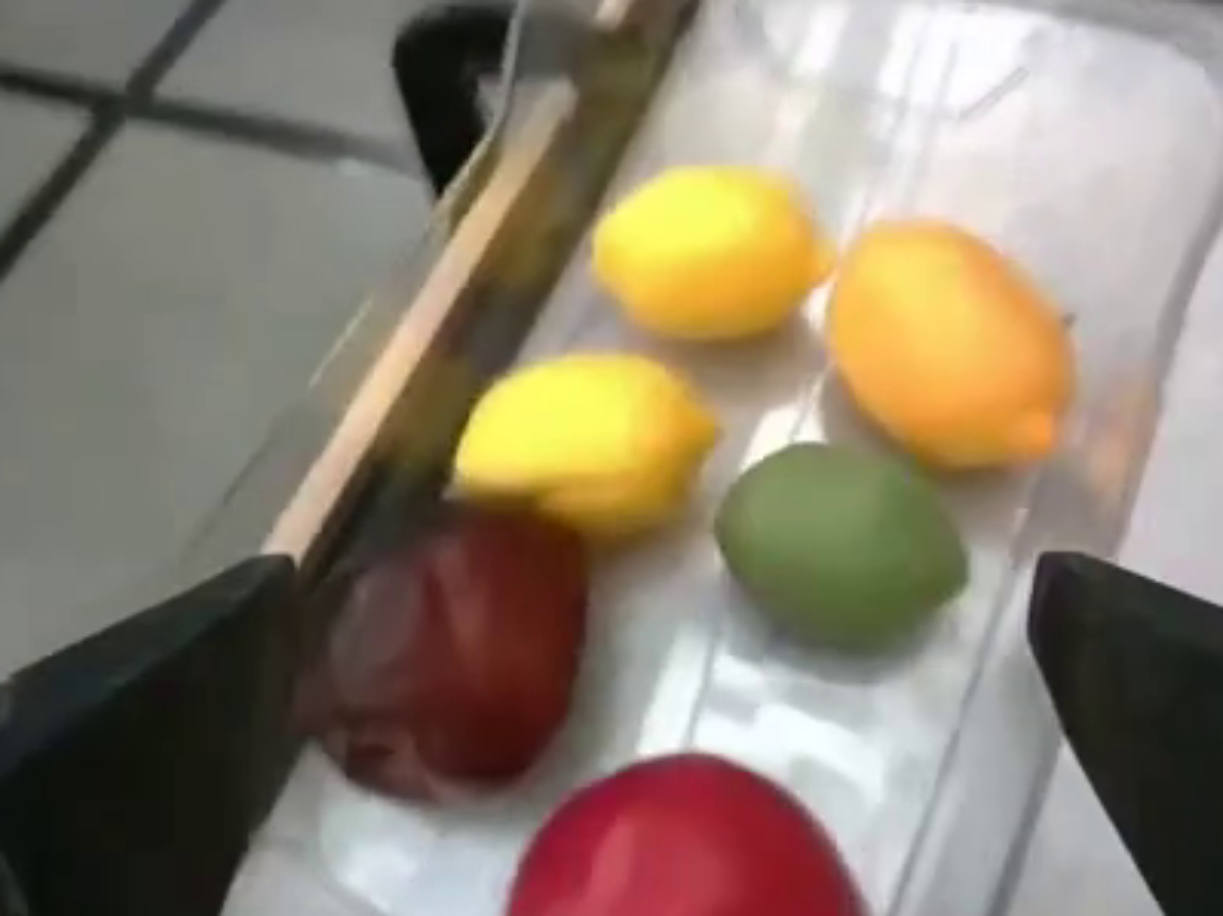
> What's the actual width across the yellow lemon at 712,252 in inches? Roughly is fine.
2 inches
> What's the z-distance of the yellow lemon at 712,252 from the camera in inches? Roughly is fine.
11 inches
